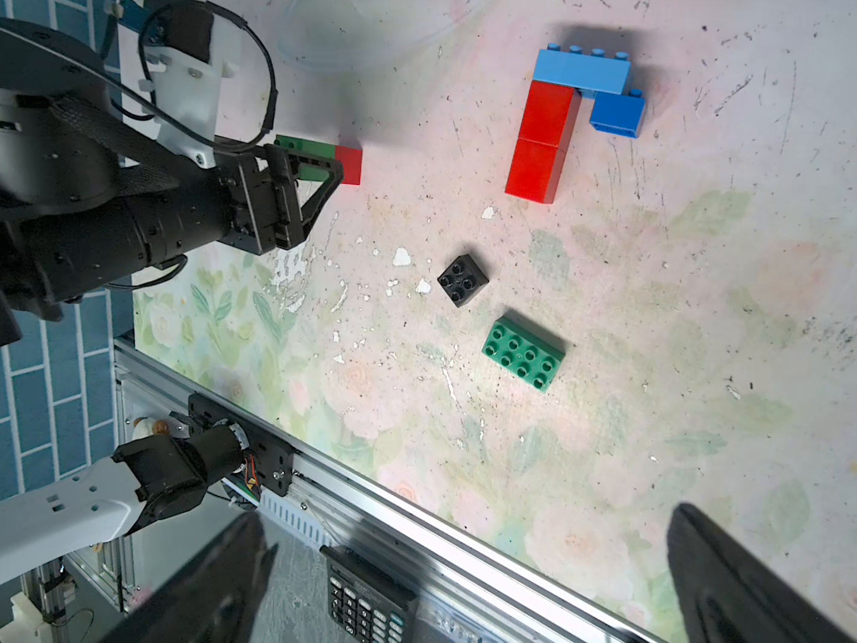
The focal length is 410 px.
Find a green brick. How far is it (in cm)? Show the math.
Position in the image: (514, 346)
Endpoints: (488, 333), (555, 374)
Span in the image = sqrt((555 - 488)^2 + (374 - 333)^2) = 79 px
Physical span ≈ 6.3 cm
Distance = focal length * physical span / span in the image = 410 * 6.3 / 79 = 32.7 cm
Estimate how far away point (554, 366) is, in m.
0.340
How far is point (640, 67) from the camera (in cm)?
29.7
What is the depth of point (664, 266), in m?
0.310
